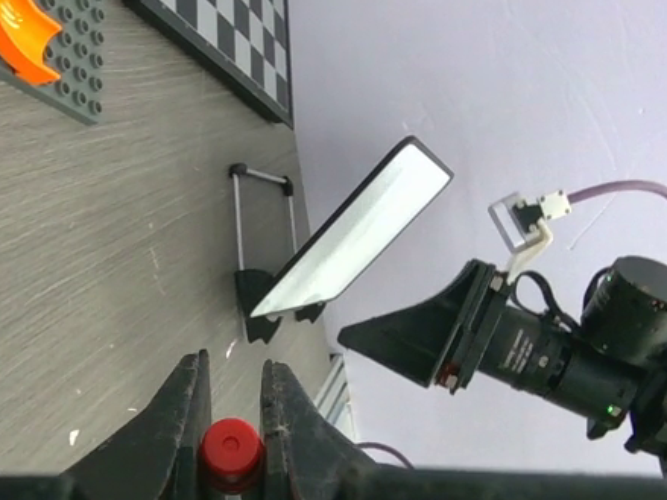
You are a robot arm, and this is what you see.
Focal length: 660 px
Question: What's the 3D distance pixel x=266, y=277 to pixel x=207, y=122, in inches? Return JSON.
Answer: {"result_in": 6.2}

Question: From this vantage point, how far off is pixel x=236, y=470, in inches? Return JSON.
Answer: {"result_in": 3.9}

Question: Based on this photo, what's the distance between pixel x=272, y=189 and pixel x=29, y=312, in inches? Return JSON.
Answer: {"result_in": 16.2}

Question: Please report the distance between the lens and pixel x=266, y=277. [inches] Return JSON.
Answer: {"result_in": 25.1}

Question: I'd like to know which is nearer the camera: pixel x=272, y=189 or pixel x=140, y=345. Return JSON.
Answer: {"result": "pixel x=140, y=345"}

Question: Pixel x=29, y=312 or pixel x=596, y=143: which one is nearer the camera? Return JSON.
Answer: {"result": "pixel x=29, y=312"}

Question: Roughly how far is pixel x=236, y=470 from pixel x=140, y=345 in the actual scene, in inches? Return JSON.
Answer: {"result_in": 15.0}

